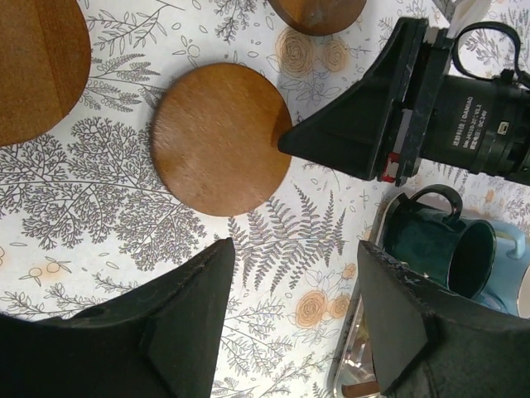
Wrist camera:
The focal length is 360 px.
Question: Swiping the dark green cup away from the gripper: right or left, from the camera's view?
Answer: right

Question: Quick one, camera's view: which side of the dark green cup is farther from the gripper, right or left?
Answer: right

